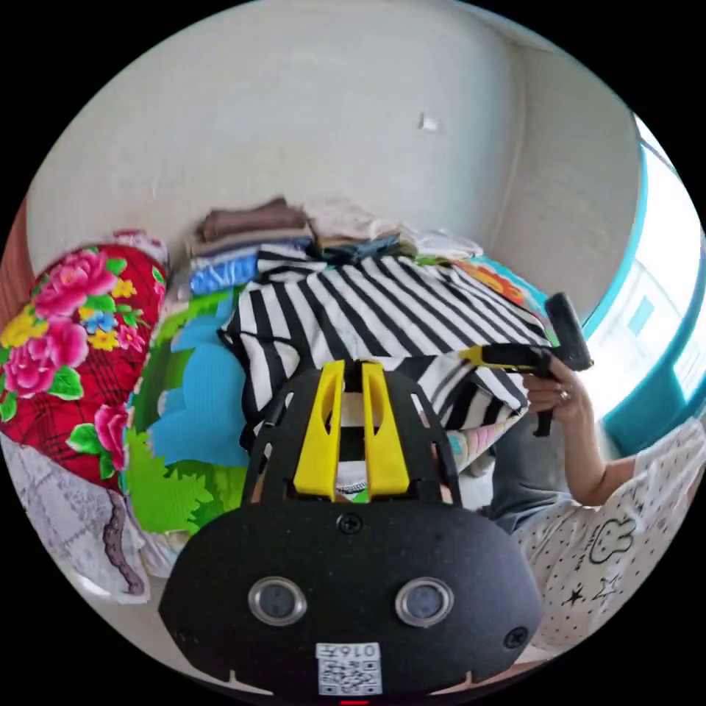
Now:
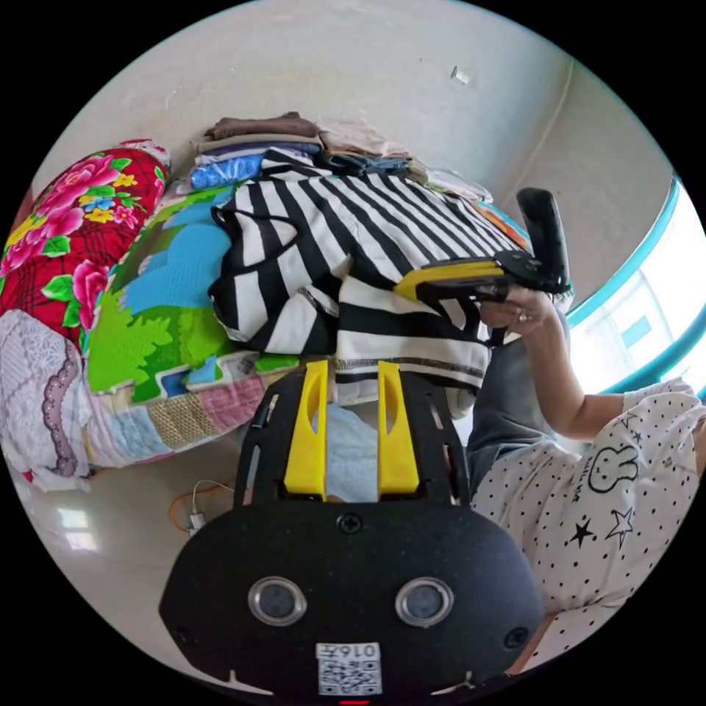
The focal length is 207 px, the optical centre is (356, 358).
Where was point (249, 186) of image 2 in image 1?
[251, 294]
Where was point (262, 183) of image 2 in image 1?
[262, 288]
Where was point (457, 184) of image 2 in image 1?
[446, 247]
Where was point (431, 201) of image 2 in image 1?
[425, 280]
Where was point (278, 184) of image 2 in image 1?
[278, 289]
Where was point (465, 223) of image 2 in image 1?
[460, 299]
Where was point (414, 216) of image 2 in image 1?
[410, 310]
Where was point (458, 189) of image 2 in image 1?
[448, 252]
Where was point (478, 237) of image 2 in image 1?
[475, 314]
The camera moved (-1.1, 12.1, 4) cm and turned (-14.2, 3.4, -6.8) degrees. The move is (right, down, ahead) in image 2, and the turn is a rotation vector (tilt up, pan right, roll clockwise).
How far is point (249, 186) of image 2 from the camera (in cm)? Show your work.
Same point in image 1: (251, 294)
Lens distortion: too large to triangulate
Depth by eye ≈ 38.7 cm
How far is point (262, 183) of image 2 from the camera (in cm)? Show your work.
Same point in image 1: (262, 288)
Lens distortion: too large to triangulate
Depth by eye ≈ 40.1 cm
